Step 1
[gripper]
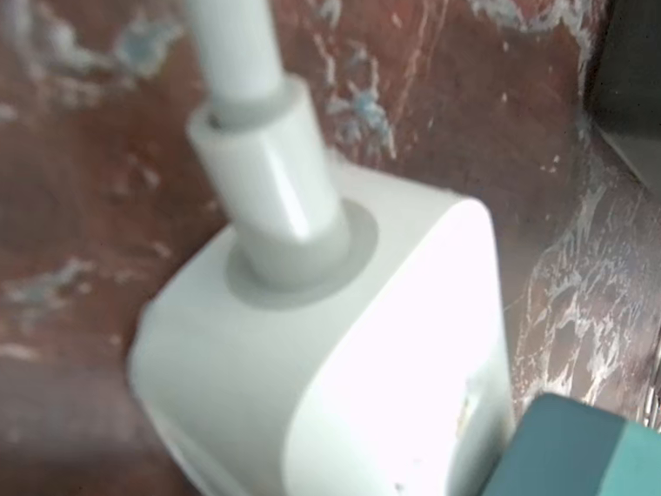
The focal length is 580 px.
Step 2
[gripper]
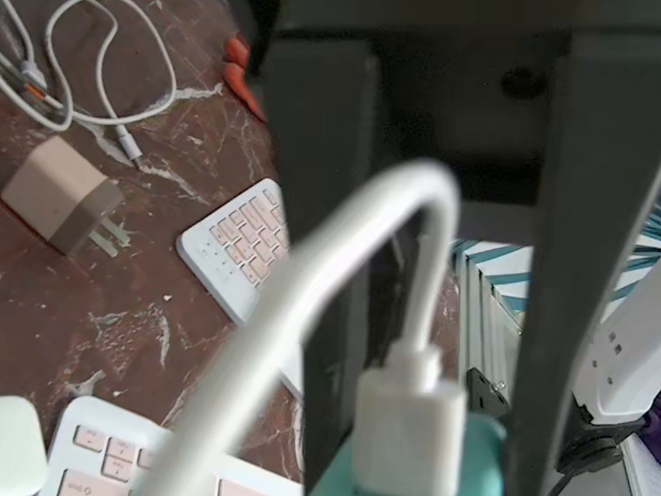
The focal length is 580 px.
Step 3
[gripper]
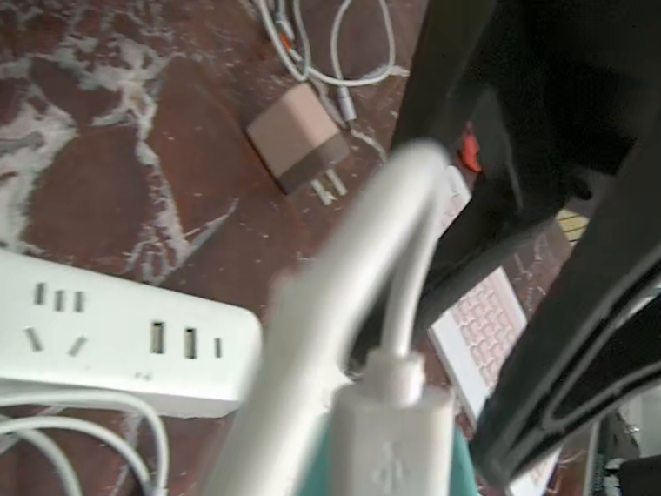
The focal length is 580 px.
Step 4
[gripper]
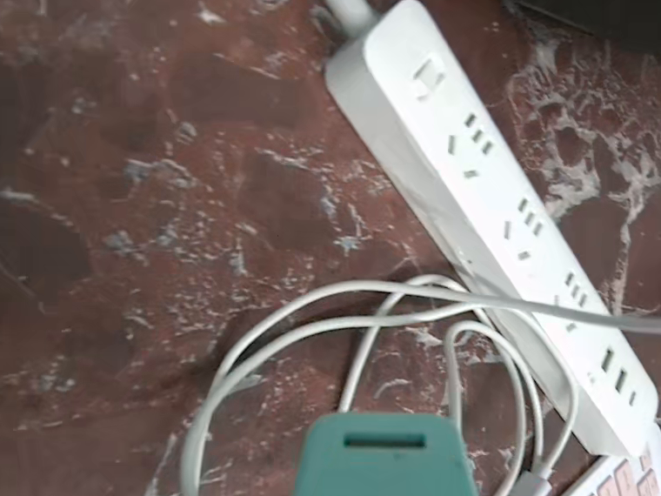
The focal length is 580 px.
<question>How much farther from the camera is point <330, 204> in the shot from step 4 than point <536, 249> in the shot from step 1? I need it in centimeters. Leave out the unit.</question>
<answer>6.4</answer>
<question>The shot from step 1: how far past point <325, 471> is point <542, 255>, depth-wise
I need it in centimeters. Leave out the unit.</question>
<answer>10.1</answer>
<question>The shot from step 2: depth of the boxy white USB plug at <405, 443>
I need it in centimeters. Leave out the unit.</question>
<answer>7.2</answer>
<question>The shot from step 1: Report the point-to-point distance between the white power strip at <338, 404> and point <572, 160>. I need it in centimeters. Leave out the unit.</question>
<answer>13.0</answer>
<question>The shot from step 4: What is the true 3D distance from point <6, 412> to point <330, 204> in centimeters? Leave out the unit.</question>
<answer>11.9</answer>
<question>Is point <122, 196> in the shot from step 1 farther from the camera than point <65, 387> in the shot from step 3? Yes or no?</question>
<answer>No.</answer>
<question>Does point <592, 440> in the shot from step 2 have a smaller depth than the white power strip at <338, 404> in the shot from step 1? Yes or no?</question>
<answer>No.</answer>
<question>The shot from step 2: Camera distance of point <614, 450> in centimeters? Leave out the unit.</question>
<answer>47.1</answer>
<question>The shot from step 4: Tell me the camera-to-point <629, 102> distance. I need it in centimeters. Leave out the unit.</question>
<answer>35.0</answer>
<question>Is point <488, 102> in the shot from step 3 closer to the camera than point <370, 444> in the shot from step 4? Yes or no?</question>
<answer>No.</answer>
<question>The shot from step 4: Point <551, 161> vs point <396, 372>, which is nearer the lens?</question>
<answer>point <396, 372></answer>
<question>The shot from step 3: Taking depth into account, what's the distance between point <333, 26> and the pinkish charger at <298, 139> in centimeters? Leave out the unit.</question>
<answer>14.2</answer>
